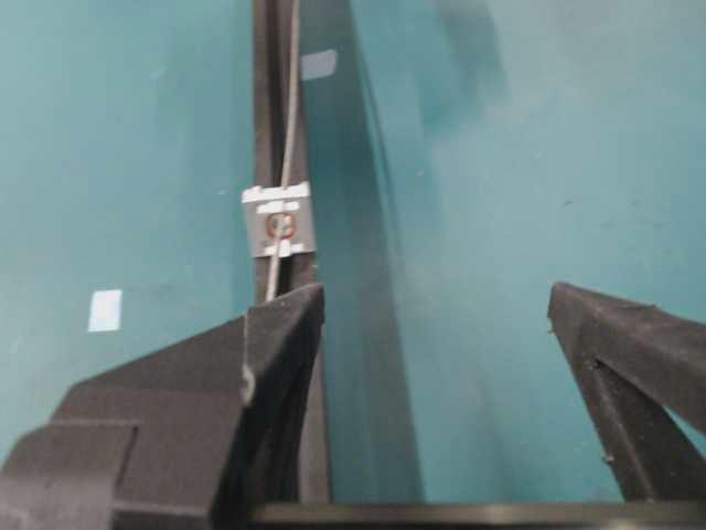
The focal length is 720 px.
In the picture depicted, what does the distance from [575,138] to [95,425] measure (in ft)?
0.908

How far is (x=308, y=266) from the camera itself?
0.228 metres

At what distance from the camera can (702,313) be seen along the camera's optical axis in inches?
10.08

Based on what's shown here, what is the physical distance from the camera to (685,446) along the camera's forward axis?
121mm

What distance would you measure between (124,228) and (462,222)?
0.447 feet

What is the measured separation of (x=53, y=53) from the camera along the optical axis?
14.13 inches

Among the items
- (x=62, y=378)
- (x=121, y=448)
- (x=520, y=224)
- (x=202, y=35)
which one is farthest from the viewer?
(x=202, y=35)

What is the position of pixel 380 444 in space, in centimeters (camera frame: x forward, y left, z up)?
(23.1, -1.0, -5.4)

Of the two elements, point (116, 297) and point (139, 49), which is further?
point (139, 49)

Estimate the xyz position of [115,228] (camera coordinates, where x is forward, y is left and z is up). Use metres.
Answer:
(0.290, 0.094, 0.019)

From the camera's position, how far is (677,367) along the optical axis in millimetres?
100

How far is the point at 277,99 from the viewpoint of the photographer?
280 millimetres

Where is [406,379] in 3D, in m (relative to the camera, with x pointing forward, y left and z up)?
(0.245, -0.020, -0.035)

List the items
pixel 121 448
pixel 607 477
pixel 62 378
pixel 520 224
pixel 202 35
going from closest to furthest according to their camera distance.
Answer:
pixel 121 448 < pixel 607 477 < pixel 62 378 < pixel 520 224 < pixel 202 35

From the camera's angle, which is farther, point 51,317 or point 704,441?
point 51,317

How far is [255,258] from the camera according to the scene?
0.231 metres

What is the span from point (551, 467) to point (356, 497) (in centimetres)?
6.2

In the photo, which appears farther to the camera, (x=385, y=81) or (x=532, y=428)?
(x=385, y=81)

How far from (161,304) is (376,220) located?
9.0cm

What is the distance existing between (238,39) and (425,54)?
0.309 feet

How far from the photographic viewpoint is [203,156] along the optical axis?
312mm

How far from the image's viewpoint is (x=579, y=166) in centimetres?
30.1

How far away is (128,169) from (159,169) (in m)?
0.013
